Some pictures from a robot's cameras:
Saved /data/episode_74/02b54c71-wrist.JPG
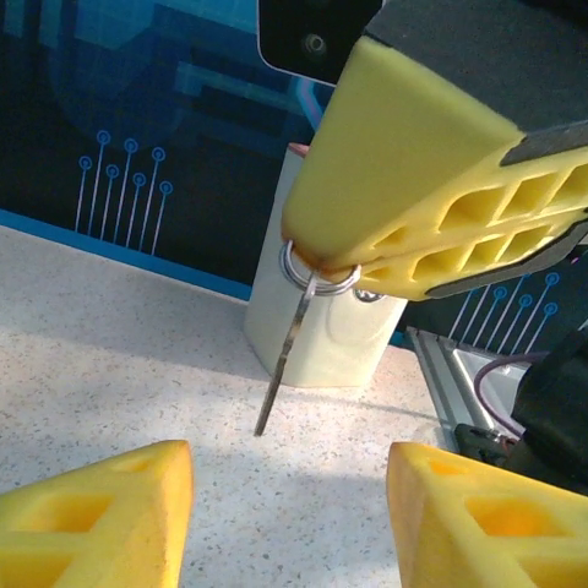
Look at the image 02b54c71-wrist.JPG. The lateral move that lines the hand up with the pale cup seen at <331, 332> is 3.8 cm right.
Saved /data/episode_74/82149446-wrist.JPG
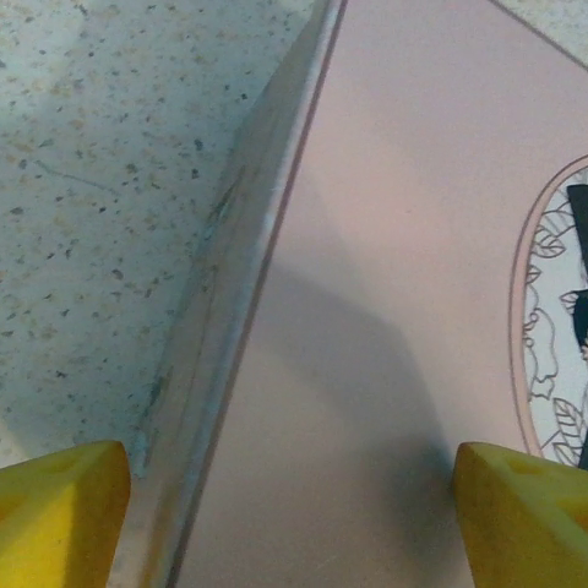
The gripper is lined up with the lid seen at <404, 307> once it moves 2.4 cm right and 2.6 cm up.
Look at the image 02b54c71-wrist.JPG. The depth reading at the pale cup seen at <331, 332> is 43.1 cm.
